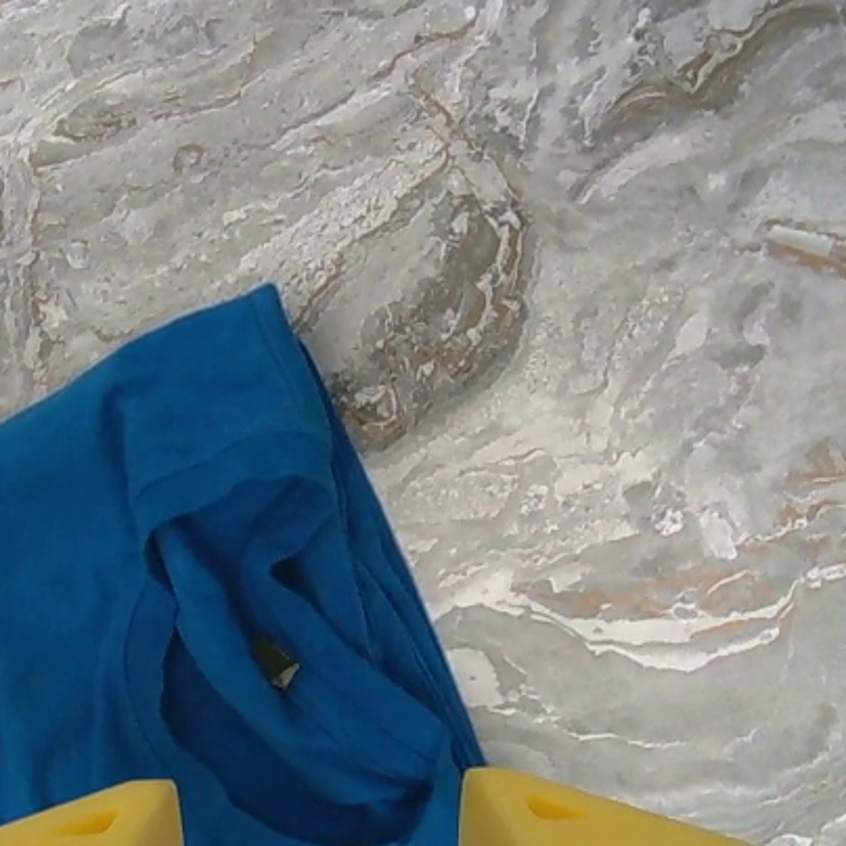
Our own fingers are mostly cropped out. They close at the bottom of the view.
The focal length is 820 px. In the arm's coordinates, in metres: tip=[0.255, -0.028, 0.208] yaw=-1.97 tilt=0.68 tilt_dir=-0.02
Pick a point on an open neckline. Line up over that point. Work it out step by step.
Open neckline: pixel (287, 692)
Going straight down, the gripper lands at: (486, 704)
Error right in the image ≈ -0.060 m
Error up in the image ≈ 0.006 m
Image right, in the arm's axes = (cos(yaw), sin(yaw)) = (cos(-1.97), sin(-1.97)) = (-0.389, -0.921)
Image up, in the arm's axes = (-sin(yaw), cos(yaw)) = (0.921, -0.389)
Move = error right × image right + error up × image up = -0.060 × (-0.389, -0.921) + 0.006 × (0.921, -0.389) = (0.029, 0.053) m
Target = tip + move = (0.255, -0.028) + (0.029, 0.053) = (0.284, 0.025) m
Distance to move = √(0.029² + 0.053²) = 0.060 m
Lined up to begin with (within 0.02 m)? 0.060 ≥ 0.02, so no
